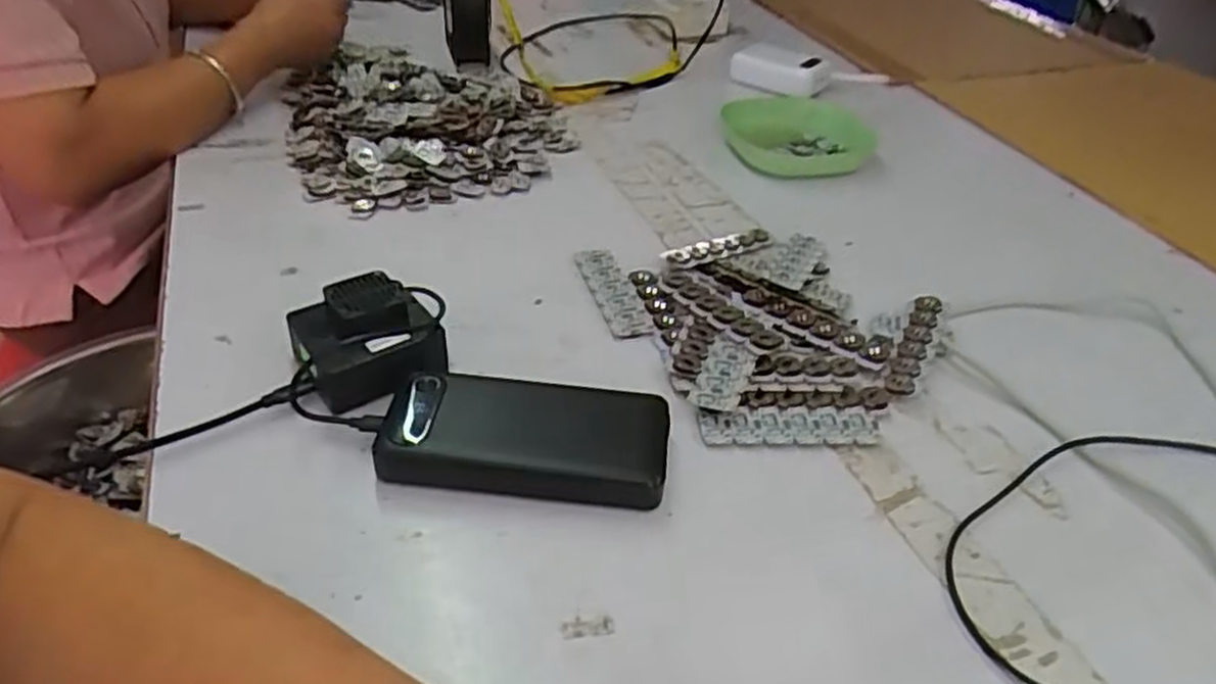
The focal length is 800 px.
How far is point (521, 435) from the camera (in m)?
0.436
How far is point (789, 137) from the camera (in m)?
0.793
